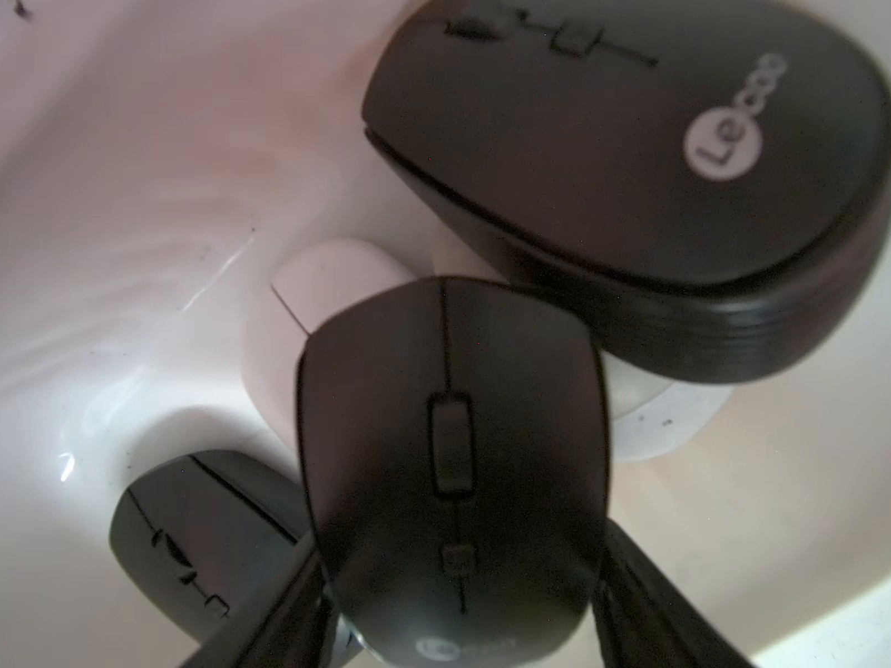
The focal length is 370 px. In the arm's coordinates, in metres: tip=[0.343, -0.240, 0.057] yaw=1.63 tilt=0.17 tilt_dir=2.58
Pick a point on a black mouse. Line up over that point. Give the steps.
Black mouse: at (452, 404)
Spot straight below the gripper: (463, 539)
Gap right in the image ~ -0.003 m
Gap up in the image ~ 0.045 m
Image right, in the arm's axes = (cos(yaw), sin(yaw)) = (cos(1.63), sin(1.63)) = (-0.059, 0.998)
Image up, in the arm's axes = (-sin(yaw), cos(yaw)) = (-0.998, -0.059)
Move = gap right * image right + gap up * image up = -0.003 * (-0.059, 0.998) + 0.045 * (-0.998, -0.059) = (-0.045, -0.006) m
Target = tip + move = (0.343, -0.240) + (-0.045, -0.006) = (0.298, -0.246) m
Length of the move = sqrt((-0.045)**2 + (-0.006)**2) = 0.045 m
Lined up before moving (within 0.02 m)? 0.045 >= 0.02, so no
